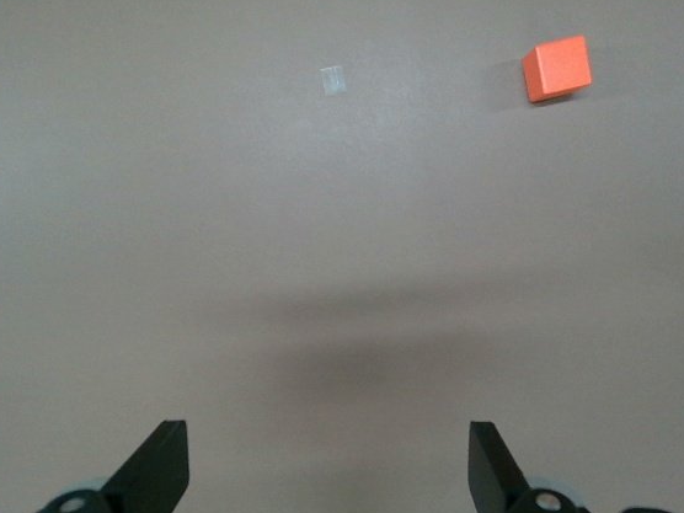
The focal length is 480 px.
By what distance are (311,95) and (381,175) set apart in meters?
0.120

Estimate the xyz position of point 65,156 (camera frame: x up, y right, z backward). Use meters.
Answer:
(0.118, -0.326, -0.570)

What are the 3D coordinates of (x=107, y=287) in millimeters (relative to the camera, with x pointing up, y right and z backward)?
(-37, -284, -587)

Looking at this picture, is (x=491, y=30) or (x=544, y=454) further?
(x=544, y=454)

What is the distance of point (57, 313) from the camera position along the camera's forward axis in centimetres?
59.7

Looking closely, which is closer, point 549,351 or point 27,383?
point 549,351

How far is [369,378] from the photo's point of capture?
1.885 ft

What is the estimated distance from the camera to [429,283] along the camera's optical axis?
554 millimetres

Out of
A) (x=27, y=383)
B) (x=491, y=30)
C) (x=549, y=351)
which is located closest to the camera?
(x=491, y=30)

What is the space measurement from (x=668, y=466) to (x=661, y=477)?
0.64 inches

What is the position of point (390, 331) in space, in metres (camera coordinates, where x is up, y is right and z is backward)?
(-0.089, 0.058, -0.565)

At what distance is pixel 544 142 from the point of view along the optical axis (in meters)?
0.522

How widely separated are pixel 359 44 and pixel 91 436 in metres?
0.580

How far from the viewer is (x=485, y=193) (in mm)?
535

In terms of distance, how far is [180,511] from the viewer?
0.619m

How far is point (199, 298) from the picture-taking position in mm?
579

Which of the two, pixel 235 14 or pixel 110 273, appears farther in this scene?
pixel 110 273

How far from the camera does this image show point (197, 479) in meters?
0.611

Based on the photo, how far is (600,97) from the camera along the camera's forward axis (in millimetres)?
510

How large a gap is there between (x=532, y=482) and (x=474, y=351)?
0.599ft

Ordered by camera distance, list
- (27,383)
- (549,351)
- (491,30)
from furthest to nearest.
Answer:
(27,383)
(549,351)
(491,30)

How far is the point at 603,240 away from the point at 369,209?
0.270 meters

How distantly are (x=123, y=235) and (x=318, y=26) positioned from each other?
0.332 meters
